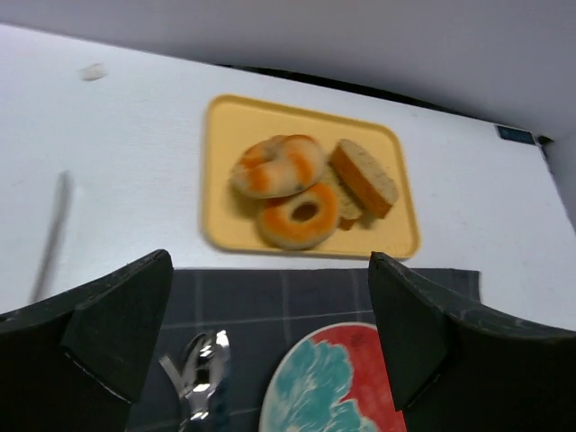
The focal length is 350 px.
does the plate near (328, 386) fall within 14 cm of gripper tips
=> nope
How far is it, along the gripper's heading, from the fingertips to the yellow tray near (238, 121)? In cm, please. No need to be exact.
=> Along where the gripper points, the separation between its tips and the yellow tray near (238, 121) is 33 cm.
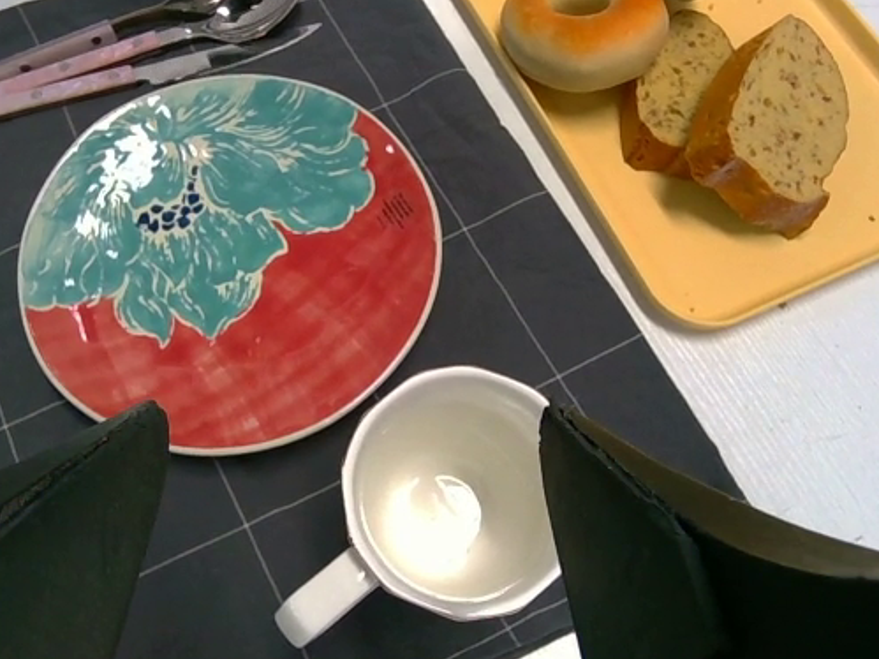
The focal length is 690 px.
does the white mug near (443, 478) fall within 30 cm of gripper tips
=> yep
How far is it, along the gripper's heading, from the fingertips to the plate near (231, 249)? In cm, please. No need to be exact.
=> Along where the gripper points, the separation between its tips and the plate near (231, 249) is 19 cm.
